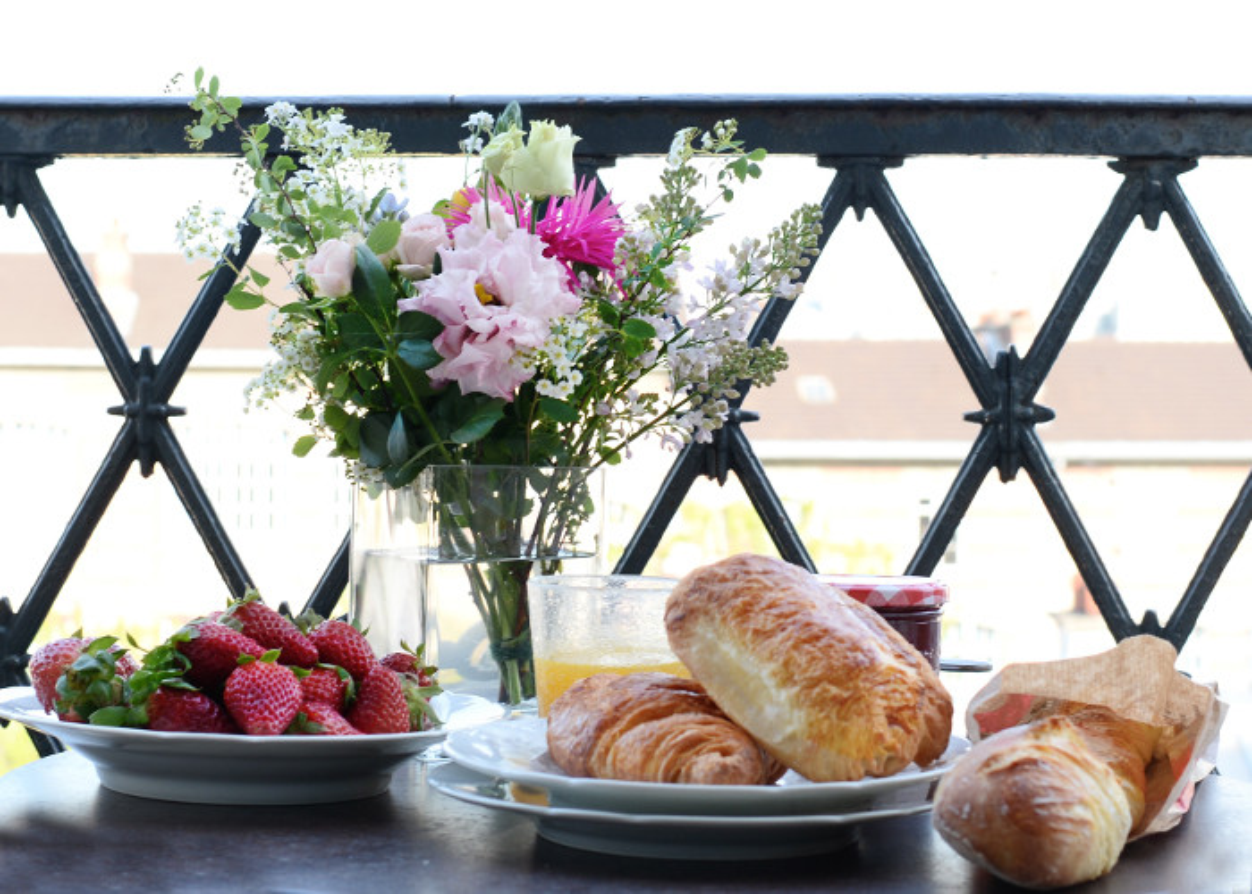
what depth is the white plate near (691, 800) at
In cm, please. 82.8
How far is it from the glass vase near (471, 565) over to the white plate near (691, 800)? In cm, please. 32.1
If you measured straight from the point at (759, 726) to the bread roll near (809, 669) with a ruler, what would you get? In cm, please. 3.2
